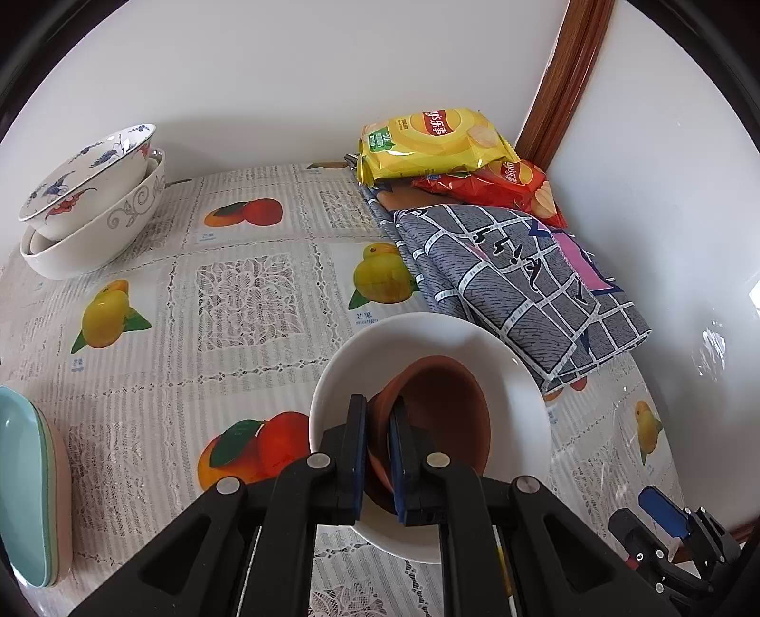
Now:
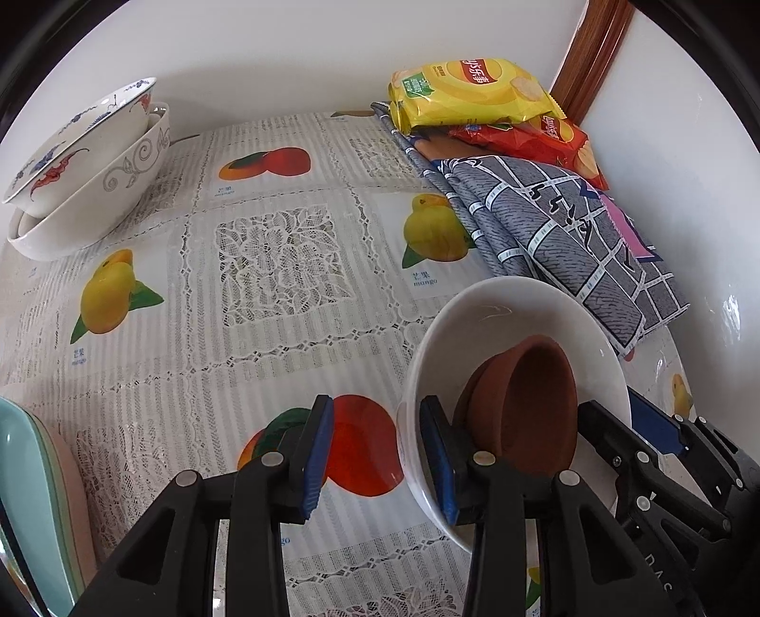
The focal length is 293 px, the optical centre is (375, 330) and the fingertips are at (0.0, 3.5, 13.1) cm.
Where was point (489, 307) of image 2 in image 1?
[397, 338]
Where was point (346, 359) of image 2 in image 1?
[291, 383]
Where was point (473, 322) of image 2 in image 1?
[386, 352]
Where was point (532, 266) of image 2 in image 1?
[465, 304]
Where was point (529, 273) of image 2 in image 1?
[462, 311]
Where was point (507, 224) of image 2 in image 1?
[441, 268]
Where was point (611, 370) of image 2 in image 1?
[528, 394]
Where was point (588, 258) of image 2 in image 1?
[516, 294]
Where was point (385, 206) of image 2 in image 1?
[339, 255]
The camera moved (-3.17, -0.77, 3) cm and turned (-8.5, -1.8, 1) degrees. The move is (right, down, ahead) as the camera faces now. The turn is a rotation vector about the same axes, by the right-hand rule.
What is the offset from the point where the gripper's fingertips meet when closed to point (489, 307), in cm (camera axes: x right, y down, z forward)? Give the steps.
In image 1: (397, 338)
Lens distortion: small
With the camera's turn undone = (397, 338) rotated by (8.5, 1.8, -1) degrees = (406, 294)
Shift in x = 406 − 489 = -83 px
Pixels from centre = 406 − 375 = 31 px
Depth = (focal length × move right − pixels from centre × move ahead) / shift = (293 × (-3.17) − 31 × 3) / (-83) = (-928.81 − 93) / (-83) = -1021.81 / (-83) = 12.3 cm
Right of the camera ≈ 5.0 cm
Down from the camera ≈ -1.0 cm
Offset = (right, down, depth) − fingertips = (5.0, -1.0, 12.3) − (0.0, 3.5, 13.1) = (5.0, -4.5, -0.8) cm
Would the fingertips close on that exact spot? no
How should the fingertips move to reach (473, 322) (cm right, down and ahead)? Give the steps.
In image 1: (386, 352)
Lens distortion: small
With the camera's turn undone = (386, 352) rotated by (8.5, 1.8, -1) degrees = (395, 308)
Shift in x = 395 − 473 = -78 px
Pixels from centre = 395 − 375 = 20 px
Depth = (focal length × move right − pixels from centre × move ahead) / shift = (293 × (-3.17) − 20 × 3) / (-78) = (-928.81 − 60) / (-78) = -988.81 / (-78) = 12.7 cm
Right of the camera ≈ 4.4 cm
Down from the camera ≈ -0.3 cm
Offset = (right, down, depth) − fingertips = (4.4, -0.3, 12.7) − (0.0, 3.5, 13.1) = (4.4, -3.8, -0.4) cm
Would the fingertips close on that exact spot? no
